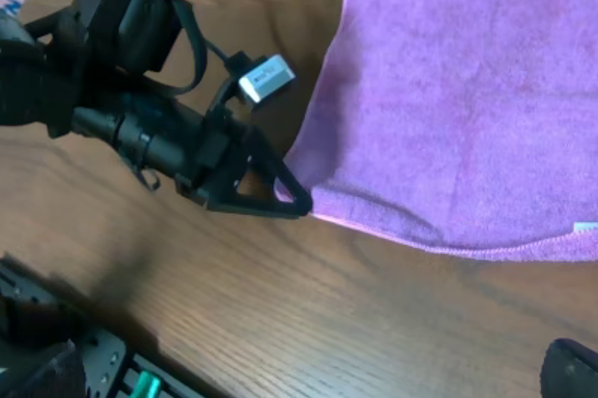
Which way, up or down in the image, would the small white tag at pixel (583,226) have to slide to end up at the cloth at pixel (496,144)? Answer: Up
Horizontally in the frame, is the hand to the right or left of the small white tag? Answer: Left
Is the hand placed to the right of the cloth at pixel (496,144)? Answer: No
